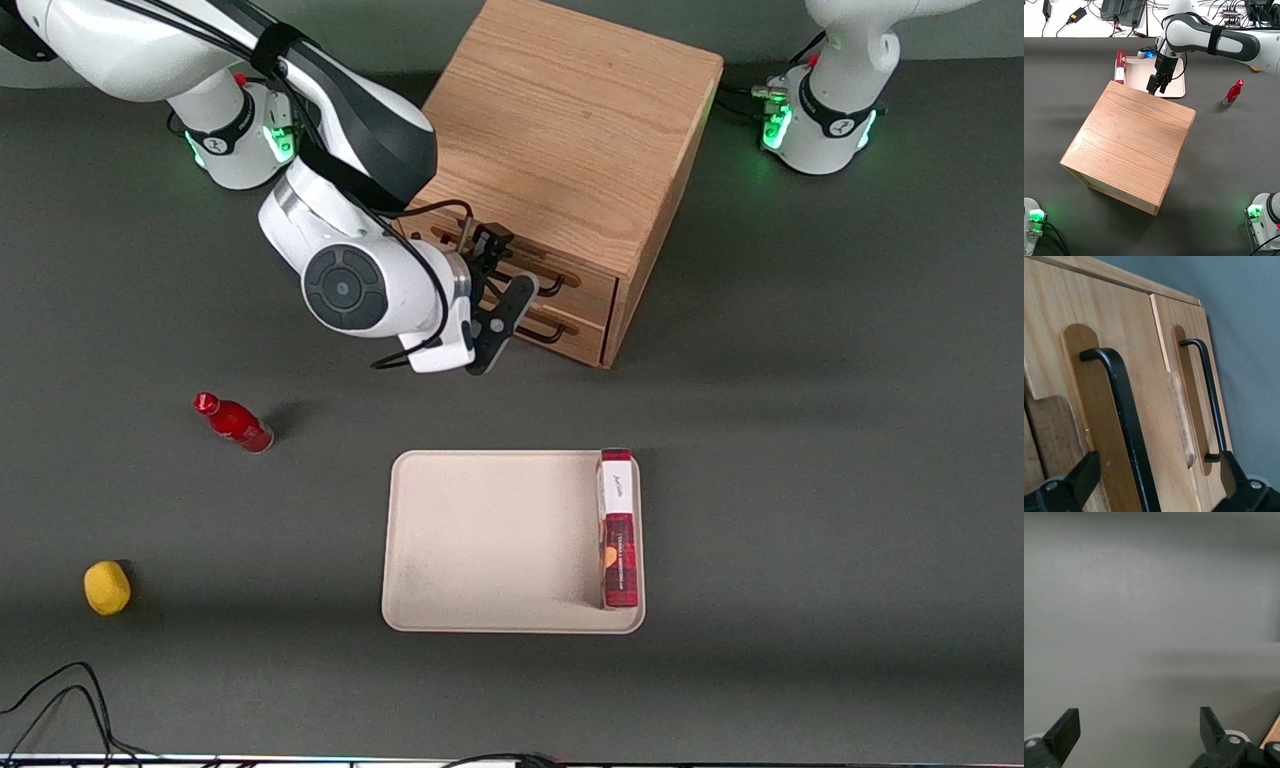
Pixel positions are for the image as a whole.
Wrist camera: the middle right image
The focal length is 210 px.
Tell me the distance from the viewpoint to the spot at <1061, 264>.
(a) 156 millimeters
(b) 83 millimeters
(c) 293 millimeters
(a) 156 millimeters
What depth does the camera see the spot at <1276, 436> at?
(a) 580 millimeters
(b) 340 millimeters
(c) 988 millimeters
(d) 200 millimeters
(b) 340 millimeters
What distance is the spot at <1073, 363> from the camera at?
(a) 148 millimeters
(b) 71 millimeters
(a) 148 millimeters
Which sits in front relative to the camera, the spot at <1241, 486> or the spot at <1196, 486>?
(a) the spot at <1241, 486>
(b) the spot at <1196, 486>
(a) the spot at <1241, 486>
